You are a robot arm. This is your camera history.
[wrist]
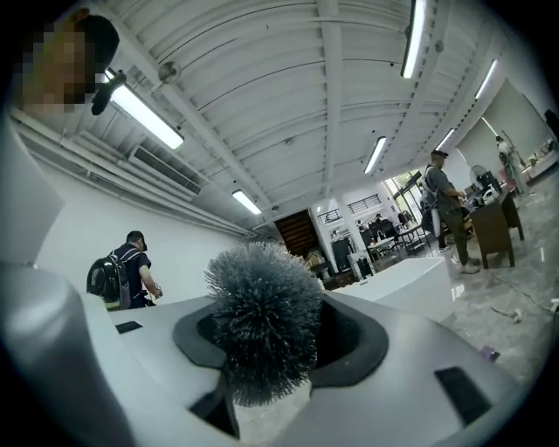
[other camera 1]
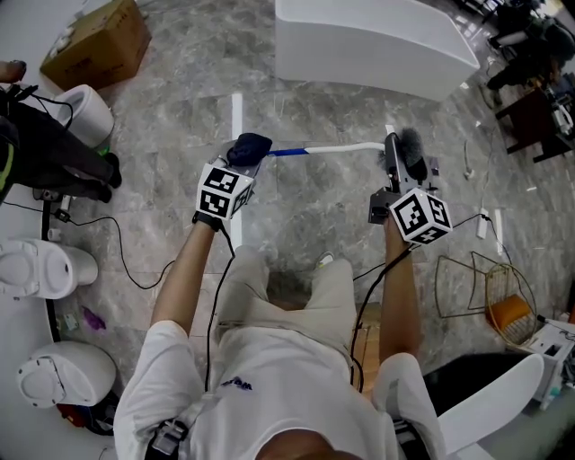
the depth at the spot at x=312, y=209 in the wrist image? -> approximately 4.18 m
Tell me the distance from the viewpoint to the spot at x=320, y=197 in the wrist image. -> approximately 3.84 m
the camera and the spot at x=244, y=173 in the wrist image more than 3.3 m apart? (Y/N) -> N
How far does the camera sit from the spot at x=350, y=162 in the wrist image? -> approximately 2.93 m
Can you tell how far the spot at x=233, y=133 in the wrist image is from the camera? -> approximately 1.58 m
